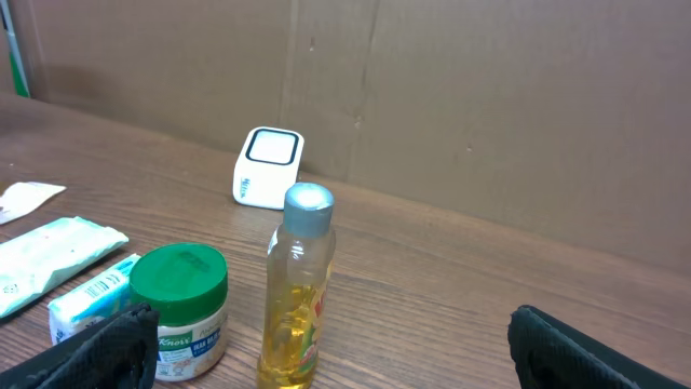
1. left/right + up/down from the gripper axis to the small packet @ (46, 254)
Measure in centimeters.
You'd move 28.0 centimeters left and 11.8 centimeters down.
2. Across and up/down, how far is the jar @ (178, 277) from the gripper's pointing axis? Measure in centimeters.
The gripper should go 11.6 centimeters left and 8.5 centimeters down.
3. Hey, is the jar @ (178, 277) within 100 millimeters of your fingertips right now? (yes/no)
no
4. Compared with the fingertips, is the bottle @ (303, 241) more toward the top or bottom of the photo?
The bottle @ (303, 241) is nearer the top of the photo than the fingertips.
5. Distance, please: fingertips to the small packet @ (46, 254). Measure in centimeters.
36.4 centimeters in a straight line.
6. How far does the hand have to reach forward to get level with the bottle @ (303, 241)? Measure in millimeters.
Roughly 113 millimeters.
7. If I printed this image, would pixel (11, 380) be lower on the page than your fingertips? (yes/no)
Yes.
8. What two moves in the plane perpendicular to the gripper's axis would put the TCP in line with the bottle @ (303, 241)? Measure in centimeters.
It's 2.4 centimeters left and 4.7 centimeters down.
